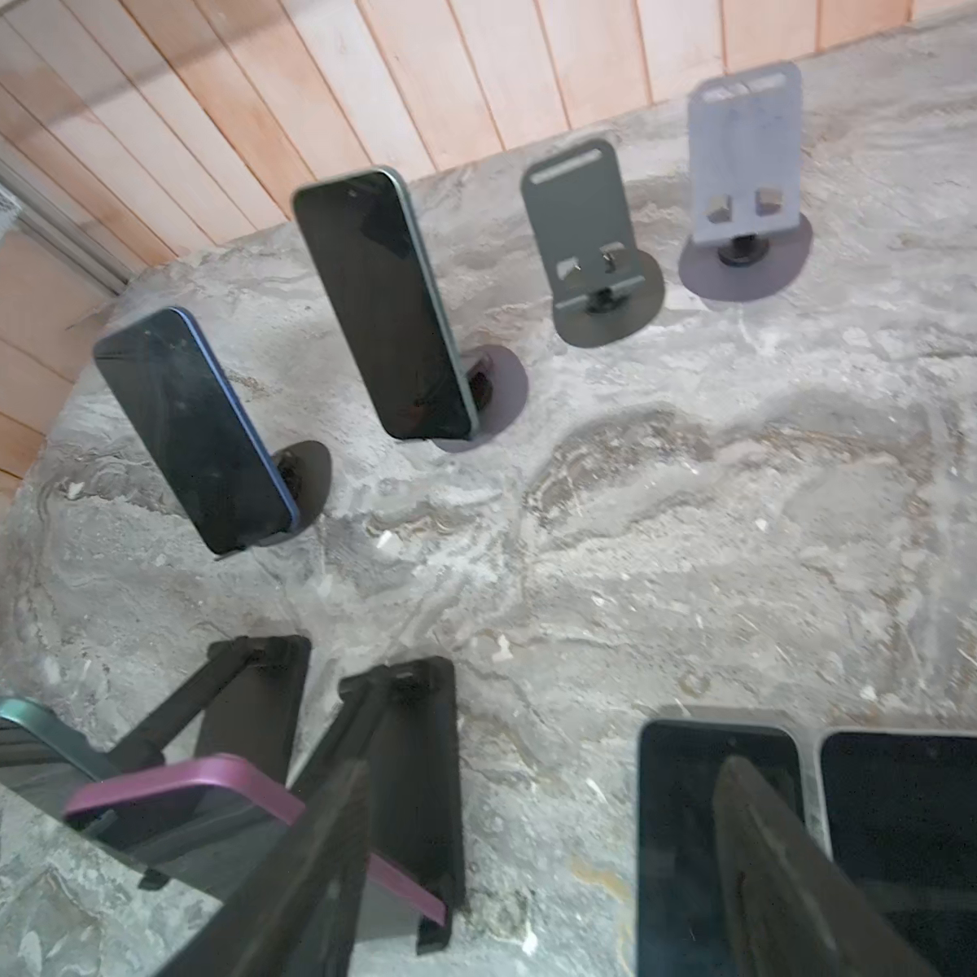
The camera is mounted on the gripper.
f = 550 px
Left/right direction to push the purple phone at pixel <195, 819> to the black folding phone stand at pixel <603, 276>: right.
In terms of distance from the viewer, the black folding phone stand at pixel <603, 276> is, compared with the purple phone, farther.
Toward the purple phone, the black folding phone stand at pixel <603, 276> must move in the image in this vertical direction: down.
